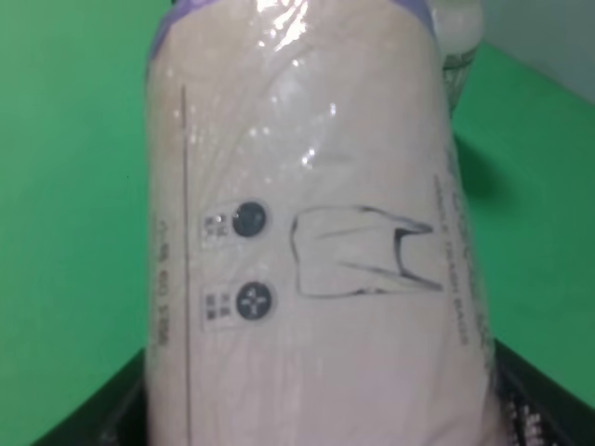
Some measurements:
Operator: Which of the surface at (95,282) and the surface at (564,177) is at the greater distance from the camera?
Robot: The surface at (564,177)
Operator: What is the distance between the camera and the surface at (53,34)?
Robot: 18.7 inches
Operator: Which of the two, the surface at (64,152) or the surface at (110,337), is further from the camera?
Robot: The surface at (64,152)
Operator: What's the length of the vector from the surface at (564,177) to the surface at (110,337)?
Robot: 13.9 inches
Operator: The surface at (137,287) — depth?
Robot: 14.3 inches
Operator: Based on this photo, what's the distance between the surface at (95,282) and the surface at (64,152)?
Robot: 4.3 inches
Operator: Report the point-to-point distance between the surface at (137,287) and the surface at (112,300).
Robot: 0.6 inches
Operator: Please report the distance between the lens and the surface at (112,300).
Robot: 14.0 inches
